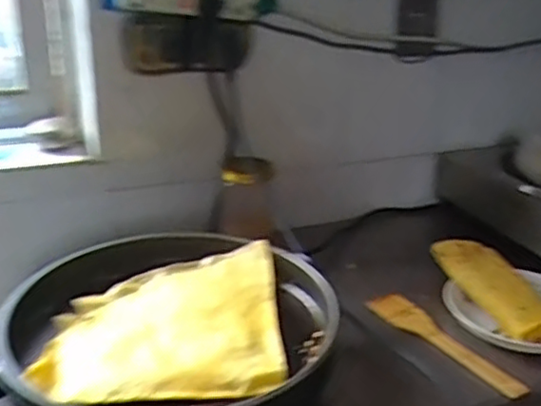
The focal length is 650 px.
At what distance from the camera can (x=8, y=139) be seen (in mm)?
1018

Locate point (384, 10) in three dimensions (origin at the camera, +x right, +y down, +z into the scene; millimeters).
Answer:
(196, -330, 1109)

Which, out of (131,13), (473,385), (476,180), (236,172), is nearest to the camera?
(473,385)

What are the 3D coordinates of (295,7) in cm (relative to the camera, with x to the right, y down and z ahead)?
(4.6, -36.6, 121.0)

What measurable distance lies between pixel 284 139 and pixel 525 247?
0.538m

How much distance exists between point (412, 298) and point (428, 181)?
13.76 inches

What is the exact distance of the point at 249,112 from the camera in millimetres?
1369

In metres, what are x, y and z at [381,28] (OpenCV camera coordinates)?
(0.198, -0.311, 1.146)

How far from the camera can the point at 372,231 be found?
1.295 m

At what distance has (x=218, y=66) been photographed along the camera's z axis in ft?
3.172

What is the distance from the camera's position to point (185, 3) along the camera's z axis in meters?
0.915

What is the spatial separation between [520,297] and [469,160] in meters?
0.331

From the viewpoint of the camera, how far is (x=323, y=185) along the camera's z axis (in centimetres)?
133.5

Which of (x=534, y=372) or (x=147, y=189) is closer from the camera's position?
(x=534, y=372)

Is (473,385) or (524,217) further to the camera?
(524,217)

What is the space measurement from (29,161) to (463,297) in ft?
2.190

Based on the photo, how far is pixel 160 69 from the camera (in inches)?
37.46

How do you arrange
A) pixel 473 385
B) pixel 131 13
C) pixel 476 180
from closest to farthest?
pixel 473 385, pixel 131 13, pixel 476 180

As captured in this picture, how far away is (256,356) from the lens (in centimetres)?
70.0

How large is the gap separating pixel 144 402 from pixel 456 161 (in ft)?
2.427

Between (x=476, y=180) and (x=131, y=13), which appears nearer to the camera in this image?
(x=131, y=13)

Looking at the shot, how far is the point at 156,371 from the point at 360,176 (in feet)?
2.316

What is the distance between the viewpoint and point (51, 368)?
2.193 feet
